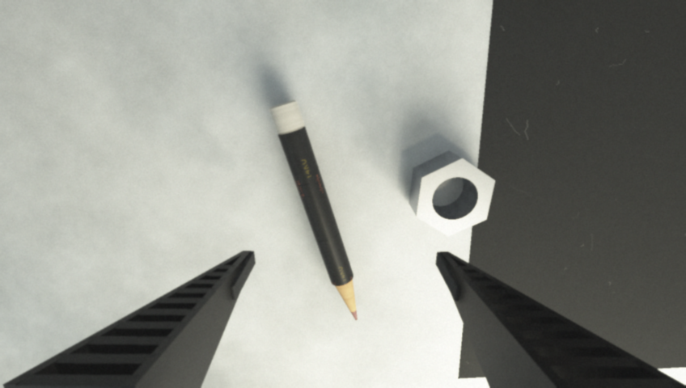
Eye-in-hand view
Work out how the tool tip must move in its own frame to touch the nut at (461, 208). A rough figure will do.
The TCP reaches the nut at (461, 208) after a tool-frame translation of 66 millimetres right, 5 millimetres up and 46 millimetres forward.

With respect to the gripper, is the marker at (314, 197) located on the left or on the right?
In the photo, the marker at (314, 197) is found to the left of the gripper.

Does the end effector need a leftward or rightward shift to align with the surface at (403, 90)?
Compared with the jaws, the surface at (403, 90) is off to the right.

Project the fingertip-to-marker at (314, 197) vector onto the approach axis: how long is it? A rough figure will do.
The approach depth from the fingertips to the marker at (314, 197) is about 41 millimetres.

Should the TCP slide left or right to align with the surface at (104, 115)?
To reach the surface at (104, 115), the hand has to go left.

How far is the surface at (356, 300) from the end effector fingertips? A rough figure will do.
Straight-line range from the fingertips to the surface at (356, 300): 90 millimetres.

